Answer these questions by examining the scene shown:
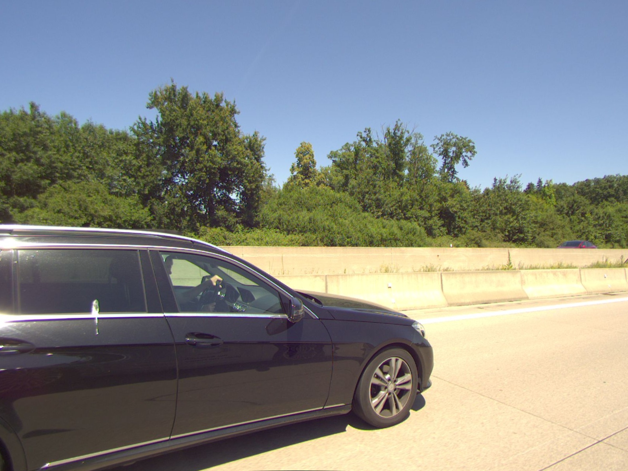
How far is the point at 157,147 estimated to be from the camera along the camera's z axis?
4069cm

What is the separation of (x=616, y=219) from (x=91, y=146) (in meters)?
88.9

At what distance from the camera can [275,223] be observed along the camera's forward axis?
40425 mm

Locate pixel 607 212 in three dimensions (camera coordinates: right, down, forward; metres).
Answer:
(50.82, -3.87, 68.96)

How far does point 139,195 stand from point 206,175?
10.2m

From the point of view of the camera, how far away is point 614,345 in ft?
18.8

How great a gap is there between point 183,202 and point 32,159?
61.8 feet

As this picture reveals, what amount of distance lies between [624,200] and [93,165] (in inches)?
3566

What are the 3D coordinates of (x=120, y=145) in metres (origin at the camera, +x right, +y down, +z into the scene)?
(-23.15, -10.34, 45.37)

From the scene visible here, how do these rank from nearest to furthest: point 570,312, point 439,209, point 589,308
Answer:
point 570,312
point 589,308
point 439,209

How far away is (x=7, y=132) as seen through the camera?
39307 mm

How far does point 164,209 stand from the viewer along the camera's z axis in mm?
36732

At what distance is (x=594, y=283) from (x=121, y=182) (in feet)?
149

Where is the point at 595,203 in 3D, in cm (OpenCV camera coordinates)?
(4992, -553, 7055)

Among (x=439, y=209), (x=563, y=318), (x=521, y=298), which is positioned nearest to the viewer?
(x=563, y=318)

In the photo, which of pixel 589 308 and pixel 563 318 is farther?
pixel 589 308

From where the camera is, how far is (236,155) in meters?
37.5

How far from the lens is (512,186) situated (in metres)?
58.5

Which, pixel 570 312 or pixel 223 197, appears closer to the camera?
pixel 570 312

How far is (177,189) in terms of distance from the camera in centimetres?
3677

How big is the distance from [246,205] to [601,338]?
3699 cm

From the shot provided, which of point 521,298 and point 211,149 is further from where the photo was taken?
point 211,149

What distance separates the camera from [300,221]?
36.4m
